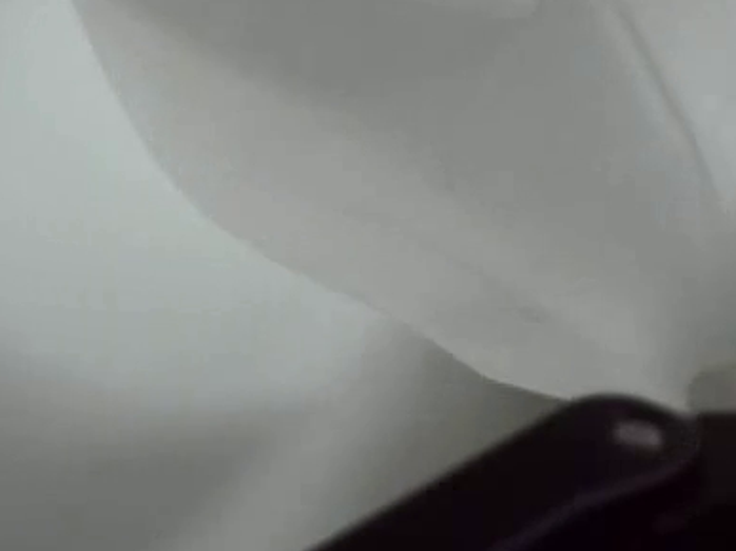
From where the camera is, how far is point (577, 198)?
186mm

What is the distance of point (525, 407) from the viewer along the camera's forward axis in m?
0.473

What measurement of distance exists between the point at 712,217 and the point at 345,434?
0.260m

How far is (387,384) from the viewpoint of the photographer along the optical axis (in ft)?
1.415

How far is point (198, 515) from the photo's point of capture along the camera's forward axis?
393mm

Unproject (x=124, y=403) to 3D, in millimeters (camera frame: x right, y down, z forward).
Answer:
(-61, 32, 375)

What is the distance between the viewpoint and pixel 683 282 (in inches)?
6.88

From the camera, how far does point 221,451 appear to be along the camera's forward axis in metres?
0.395

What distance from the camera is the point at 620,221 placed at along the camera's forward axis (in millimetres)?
181

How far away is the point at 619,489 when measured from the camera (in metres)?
0.112

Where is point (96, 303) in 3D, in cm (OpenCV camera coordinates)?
(-6.7, 0.6, 36.6)

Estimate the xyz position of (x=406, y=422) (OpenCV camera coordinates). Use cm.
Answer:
(1.3, 4.5, 43.7)

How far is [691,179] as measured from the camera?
17.5 centimetres
